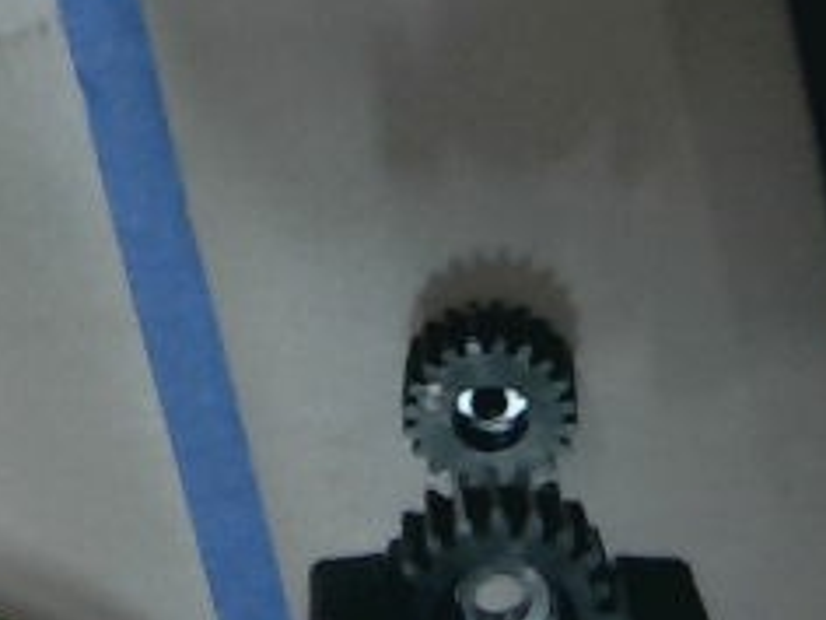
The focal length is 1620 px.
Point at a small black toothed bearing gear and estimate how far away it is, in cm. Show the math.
Location: (509, 576)
Edges: (410, 619), (614, 585)
Size in pixels = sqrt((614 - 410)^2 + (619 - 585)^2) = 207 px
True size ≈ 1.9 cm
Distance = focal length * true size / size in pixels = 1620 * 1.9 / 207 = 14.9 cm
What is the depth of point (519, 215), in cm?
19.9
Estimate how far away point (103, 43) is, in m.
0.194
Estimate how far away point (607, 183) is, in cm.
19.7
